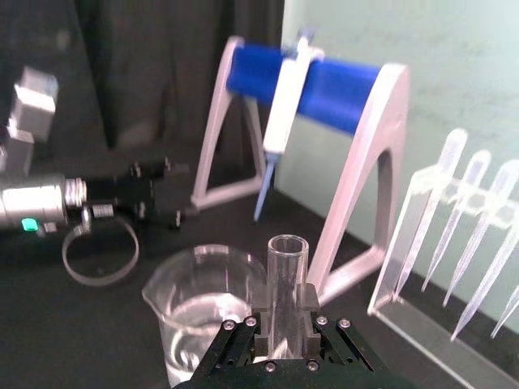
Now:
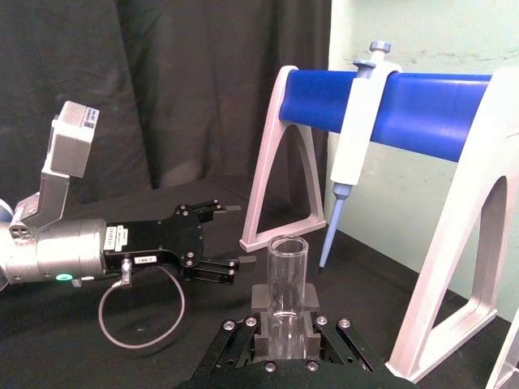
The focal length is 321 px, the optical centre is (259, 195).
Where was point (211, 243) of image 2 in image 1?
[164, 199]
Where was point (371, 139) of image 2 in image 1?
[297, 114]
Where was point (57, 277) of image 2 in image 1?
[23, 222]
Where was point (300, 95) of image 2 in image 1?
[244, 68]
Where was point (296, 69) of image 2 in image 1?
[242, 42]
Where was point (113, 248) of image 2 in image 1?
[74, 199]
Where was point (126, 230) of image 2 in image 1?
[84, 184]
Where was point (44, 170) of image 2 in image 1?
[10, 130]
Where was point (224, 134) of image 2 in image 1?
[179, 97]
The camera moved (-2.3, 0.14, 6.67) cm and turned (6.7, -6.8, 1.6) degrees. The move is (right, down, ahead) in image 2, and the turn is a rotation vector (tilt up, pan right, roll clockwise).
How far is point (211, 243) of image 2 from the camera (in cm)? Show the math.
Same point in image 1: (164, 199)
Lens distortion: small
Corrected for the turn = (164, 199) rotated by (-6.7, 6.8, -1.6) degrees = (204, 238)
Shift in x = 204 - 211 = -7 px, too small to triangulate
Depth by eye ~ 53.5 cm
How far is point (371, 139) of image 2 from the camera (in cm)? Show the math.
Same point in image 1: (297, 114)
Lens distortion: small
Corrected for the turn = (297, 114) rotated by (-6.7, 6.8, -1.6) degrees = (333, 150)
Shift in x = 333 - 371 = -38 px
Pixels from centre = 333 - 259 = 74 px
Depth = (focal length * move right - pixels from centre * move ahead) / shift = (321 * (-2.3) - 74 * 6.67) / (-38) = (-738.3 - 493.58) / (-38) = -1231.88 / (-38) = 32.4 cm
